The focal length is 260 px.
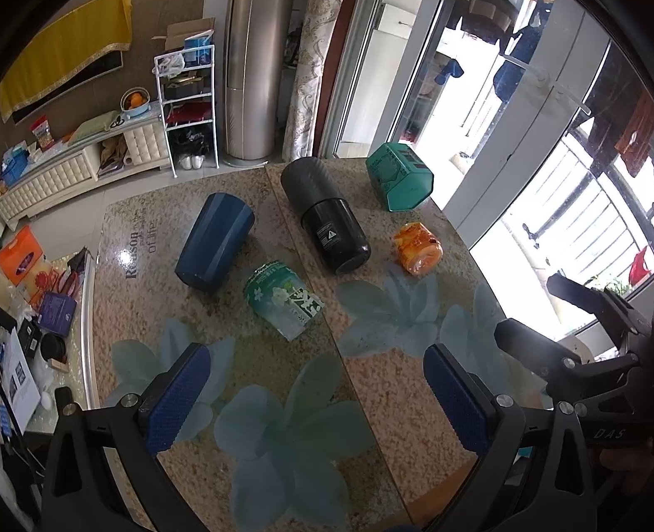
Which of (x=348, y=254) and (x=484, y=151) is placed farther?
(x=484, y=151)

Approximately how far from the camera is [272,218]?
0.399 meters

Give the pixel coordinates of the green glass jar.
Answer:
(284, 299)

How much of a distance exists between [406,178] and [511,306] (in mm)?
1655

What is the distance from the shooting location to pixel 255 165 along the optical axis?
5.207 feet

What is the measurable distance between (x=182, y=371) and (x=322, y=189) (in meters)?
0.306

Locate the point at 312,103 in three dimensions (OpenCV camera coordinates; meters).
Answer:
(-0.082, -0.965, 1.304)

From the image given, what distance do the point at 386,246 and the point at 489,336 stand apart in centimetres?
24.0

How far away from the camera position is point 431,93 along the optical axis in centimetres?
142.2

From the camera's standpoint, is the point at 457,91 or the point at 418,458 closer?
the point at 418,458

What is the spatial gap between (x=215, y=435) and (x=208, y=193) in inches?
14.83

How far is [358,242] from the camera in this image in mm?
324

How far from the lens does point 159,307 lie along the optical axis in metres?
0.284

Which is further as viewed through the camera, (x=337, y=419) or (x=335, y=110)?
(x=335, y=110)

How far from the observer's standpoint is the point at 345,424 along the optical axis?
0.848ft

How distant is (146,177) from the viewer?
1.372 meters

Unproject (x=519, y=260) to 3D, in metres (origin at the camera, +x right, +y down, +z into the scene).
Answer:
(1.662, -0.060, 1.754)

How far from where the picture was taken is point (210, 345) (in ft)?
0.908
